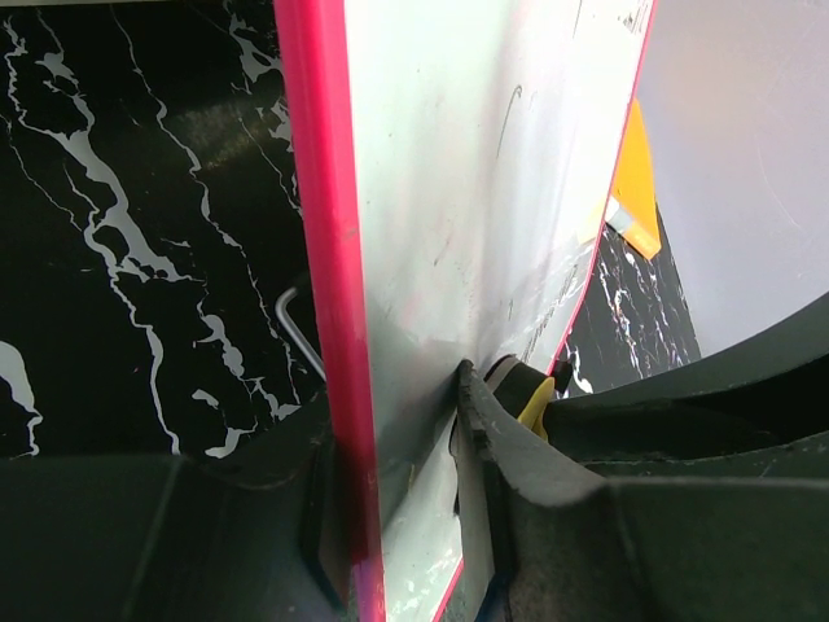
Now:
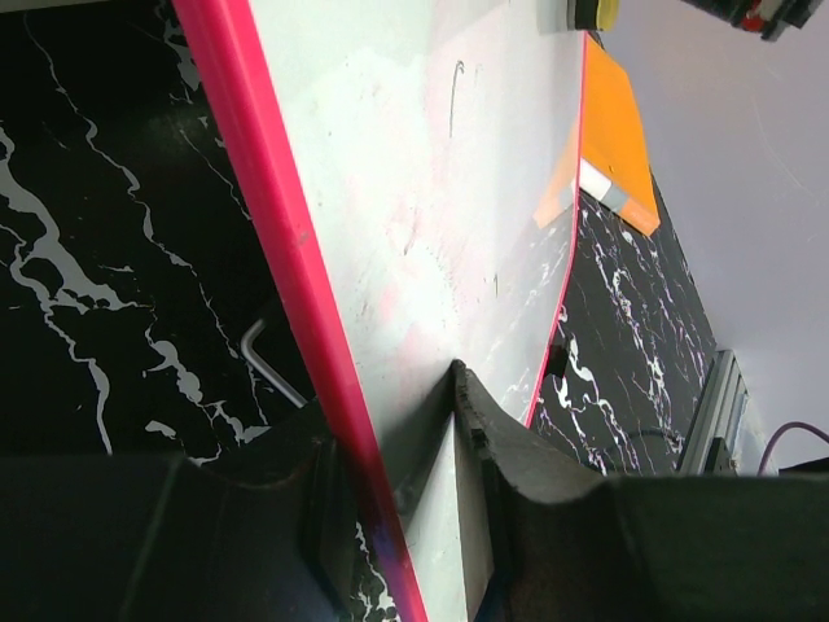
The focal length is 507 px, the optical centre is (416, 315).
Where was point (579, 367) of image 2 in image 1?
[580, 378]
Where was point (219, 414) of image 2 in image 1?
[258, 389]
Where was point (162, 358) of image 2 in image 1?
[211, 331]
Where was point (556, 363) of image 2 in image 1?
[561, 378]
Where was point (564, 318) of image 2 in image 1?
[569, 332]
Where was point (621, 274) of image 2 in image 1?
[622, 293]
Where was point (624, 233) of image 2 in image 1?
[627, 255]
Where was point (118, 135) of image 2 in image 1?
[184, 117]
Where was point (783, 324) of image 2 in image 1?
hidden
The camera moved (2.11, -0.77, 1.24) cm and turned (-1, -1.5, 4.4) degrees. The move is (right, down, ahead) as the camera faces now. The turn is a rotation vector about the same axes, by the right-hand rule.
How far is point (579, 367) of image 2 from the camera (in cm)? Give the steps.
Same point in image 1: (580, 378)
Lens distortion: small
Without the rotation = (580, 378) rotated by (1, 1.5, -4.4) degrees = (599, 356)
Disparity in x = 599 - 579 = 20 px
Pixels from centre = 599 - 416 = 183 px
Depth = (focal length * move right - pixels from centre * move ahead) / disparity = (507 * 2.11 - 183 * 1.24) / 20 = (1069.77 - 226.92) / 20 = 842.85 / 20 = 42.1 cm
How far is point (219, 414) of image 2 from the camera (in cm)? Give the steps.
Same point in image 1: (258, 389)
Lens distortion: small
Without the rotation = (258, 389) rotated by (1, 1.5, -4.4) degrees = (279, 391)
Disparity in x = 279 - 219 = 60 px
Pixels from centre = 279 - 416 = -137 px
Depth = (focal length * move right - pixels from centre * move ahead) / disparity = (507 * 2.11 - (-137) * 1.24) / 60 = (1069.77 - (-169.88)) / 60 = 1239.65 / 60 = 20.7 cm
